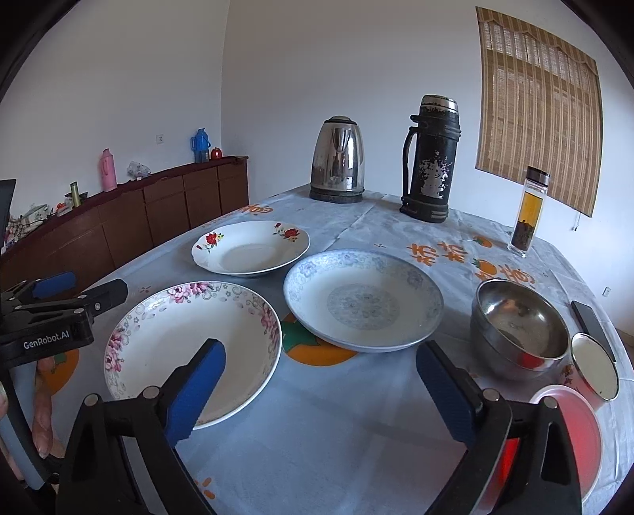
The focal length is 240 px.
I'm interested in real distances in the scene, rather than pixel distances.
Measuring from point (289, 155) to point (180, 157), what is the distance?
1151mm

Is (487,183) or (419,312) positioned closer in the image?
(419,312)

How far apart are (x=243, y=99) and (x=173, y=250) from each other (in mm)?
2438

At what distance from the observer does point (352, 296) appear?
0.286 metres

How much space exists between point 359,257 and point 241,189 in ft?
7.909

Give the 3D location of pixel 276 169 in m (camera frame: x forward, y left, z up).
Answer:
(2.215, 0.419, 1.015)

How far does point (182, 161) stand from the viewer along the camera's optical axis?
203.9cm

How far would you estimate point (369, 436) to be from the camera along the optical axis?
148mm

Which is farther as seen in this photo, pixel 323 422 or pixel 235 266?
pixel 235 266

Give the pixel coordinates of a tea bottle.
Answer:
(529,210)

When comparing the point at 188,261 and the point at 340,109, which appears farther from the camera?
the point at 340,109

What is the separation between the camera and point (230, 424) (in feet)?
0.494

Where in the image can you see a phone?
(592, 323)

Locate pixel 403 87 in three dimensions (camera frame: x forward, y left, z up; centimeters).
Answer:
(134.0, -62.4, 137.7)

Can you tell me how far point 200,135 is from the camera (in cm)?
200.1

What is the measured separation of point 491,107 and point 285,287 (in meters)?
1.980

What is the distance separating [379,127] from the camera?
1599 mm

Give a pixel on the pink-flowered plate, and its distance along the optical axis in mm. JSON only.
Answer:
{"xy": [178, 337], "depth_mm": 213}

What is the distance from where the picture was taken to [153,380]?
0.164 metres

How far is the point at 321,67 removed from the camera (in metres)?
1.508

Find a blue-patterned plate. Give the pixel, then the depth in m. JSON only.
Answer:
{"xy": [363, 301], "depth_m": 0.279}

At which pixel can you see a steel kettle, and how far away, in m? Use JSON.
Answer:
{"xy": [337, 163], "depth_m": 0.615}

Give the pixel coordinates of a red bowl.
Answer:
(571, 428)
